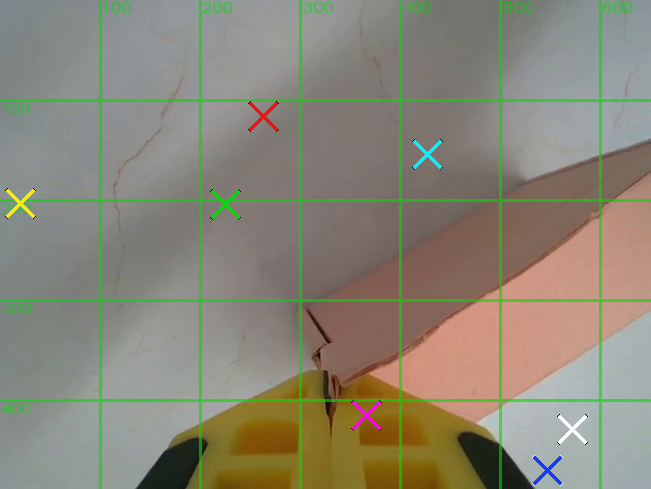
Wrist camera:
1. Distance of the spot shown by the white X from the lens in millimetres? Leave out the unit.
226
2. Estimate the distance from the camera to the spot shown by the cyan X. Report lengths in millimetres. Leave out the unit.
227
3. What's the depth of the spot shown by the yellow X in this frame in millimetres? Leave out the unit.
202
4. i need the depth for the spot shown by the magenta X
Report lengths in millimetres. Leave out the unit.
71
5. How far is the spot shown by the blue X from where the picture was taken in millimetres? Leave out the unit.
223
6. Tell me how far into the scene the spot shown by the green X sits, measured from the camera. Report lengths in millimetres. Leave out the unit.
213
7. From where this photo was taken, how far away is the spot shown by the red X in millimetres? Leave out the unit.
218
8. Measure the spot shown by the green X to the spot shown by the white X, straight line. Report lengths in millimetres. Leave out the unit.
232
